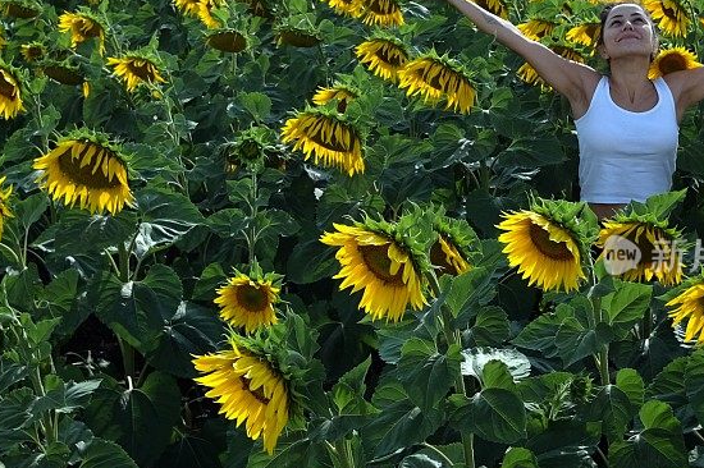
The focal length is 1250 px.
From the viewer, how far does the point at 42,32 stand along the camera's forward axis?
5148 millimetres

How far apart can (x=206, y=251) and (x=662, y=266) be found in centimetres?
151

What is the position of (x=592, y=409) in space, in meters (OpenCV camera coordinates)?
(0.48, 0.35, 2.47)

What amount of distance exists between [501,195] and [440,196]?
0.31 meters

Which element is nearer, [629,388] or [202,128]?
[629,388]

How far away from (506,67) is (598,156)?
0.63m

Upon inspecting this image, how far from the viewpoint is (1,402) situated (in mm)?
2810

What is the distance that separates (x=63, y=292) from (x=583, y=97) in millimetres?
1804

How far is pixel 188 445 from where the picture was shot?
3279 mm

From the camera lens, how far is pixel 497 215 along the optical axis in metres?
3.71

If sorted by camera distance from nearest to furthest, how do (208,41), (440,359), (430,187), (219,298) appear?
(440,359), (219,298), (430,187), (208,41)

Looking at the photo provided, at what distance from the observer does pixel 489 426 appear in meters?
2.21

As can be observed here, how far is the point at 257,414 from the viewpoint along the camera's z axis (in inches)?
87.8

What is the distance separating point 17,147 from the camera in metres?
3.76

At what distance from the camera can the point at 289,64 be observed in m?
4.55

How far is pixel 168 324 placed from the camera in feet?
10.8

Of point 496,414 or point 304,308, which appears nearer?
point 496,414

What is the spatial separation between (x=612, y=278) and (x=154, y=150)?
139 centimetres

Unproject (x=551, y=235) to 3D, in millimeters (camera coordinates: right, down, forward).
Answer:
(383, 4, 2396)

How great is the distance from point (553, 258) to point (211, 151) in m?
1.79

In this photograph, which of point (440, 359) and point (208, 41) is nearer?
point (440, 359)

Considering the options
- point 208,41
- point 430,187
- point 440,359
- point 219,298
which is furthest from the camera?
point 208,41

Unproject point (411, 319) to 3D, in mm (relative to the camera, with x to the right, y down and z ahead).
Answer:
(117, 167, 2449)
